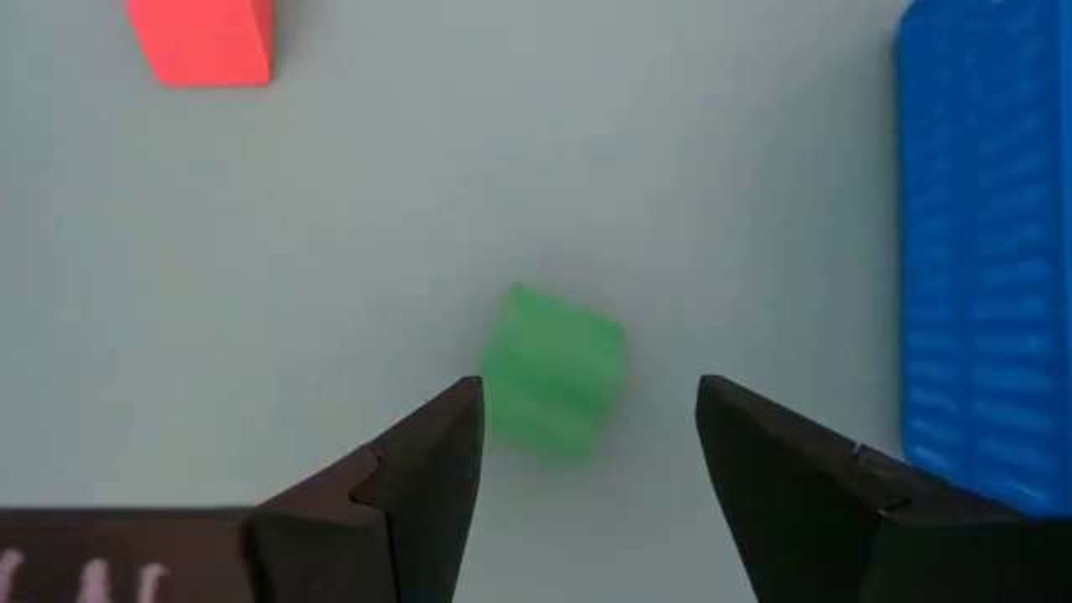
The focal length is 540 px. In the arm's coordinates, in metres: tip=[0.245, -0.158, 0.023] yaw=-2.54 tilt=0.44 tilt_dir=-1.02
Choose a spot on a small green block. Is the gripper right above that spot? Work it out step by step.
Small green block: at (553, 372)
Spot straight below the gripper: (576, 384)
Gap right in the picture ≈ -0.006 m
Gap up in the picture ≈ 0.003 m
Picture right, in the arm's axes = (cos(yaw), sin(yaw)) = (cos(-2.54), sin(-2.54)) = (-0.824, -0.566)
Picture up, in the arm's axes = (-sin(yaw), cos(yaw)) = (0.566, -0.824)
Move = gap right · picture right + gap up · picture up = -0.006 · (-0.824, -0.566) + 0.003 · (0.566, -0.824) = (0.007, 0.001) m
Target = tip + move = (0.245, -0.158) + (0.007, 0.001) = (0.252, -0.157) m
Length of the move = √(0.007² + 0.001²) = 0.007 m
Lined up (within 0.02 m)? 0.007 < 0.02, so yes
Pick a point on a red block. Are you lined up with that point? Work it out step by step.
Red block: at (200, 39)
Spot straight below the gripper: (576, 384)
Gap right in the picture ≈ -0.096 m
Gap up in the picture ≈ 0.088 m
Picture right, in the arm's axes = (cos(yaw), sin(yaw)) = (cos(-2.54), sin(-2.54)) = (-0.824, -0.566)
Picture up, in the arm's axes = (-sin(yaw), cos(yaw)) = (0.566, -0.824)
Move = gap right · picture right + gap up · picture up = -0.096 · (-0.824, -0.566) + 0.088 · (0.566, -0.824) = (0.129, -0.018) m
Target = tip + move = (0.245, -0.158) + (0.129, -0.018) = (0.374, -0.176) m
Length of the move = √(0.129² + (-0.018)²) = 0.130 m
Lined up (within 0.02 m)? 0.130 ≥ 0.02, so no
